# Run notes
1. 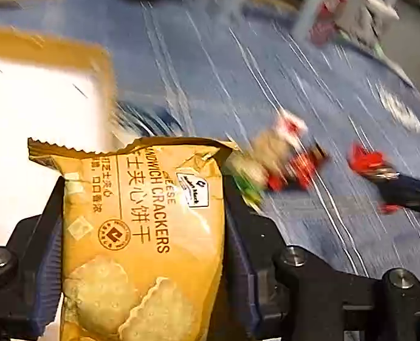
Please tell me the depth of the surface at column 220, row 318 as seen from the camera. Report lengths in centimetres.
around 10.1 centimeters
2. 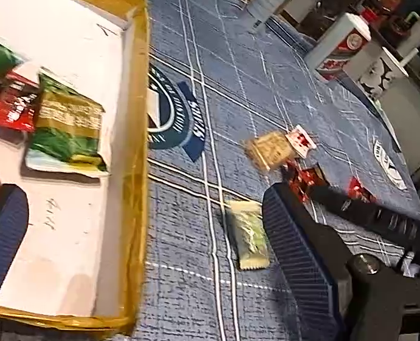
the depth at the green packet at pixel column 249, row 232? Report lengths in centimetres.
around 28.6 centimeters
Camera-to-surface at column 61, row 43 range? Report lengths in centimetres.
around 28.2 centimeters
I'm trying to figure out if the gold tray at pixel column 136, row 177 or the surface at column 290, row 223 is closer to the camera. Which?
the surface at column 290, row 223
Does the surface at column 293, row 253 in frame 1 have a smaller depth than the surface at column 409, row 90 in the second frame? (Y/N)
Y
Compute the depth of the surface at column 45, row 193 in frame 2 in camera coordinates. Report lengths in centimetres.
around 20.1 centimeters
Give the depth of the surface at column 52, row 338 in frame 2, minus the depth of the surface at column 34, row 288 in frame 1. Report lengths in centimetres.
8.9 centimeters
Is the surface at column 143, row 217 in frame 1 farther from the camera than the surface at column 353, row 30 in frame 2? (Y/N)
N
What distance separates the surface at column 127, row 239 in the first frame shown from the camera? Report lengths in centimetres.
around 9.7 centimeters
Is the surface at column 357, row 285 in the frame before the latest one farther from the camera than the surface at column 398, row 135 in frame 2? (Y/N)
N
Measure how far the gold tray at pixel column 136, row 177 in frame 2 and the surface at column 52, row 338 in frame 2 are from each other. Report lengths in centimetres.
around 10.2 centimeters
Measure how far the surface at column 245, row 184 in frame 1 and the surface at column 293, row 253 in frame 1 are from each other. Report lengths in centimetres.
around 26.1 centimeters
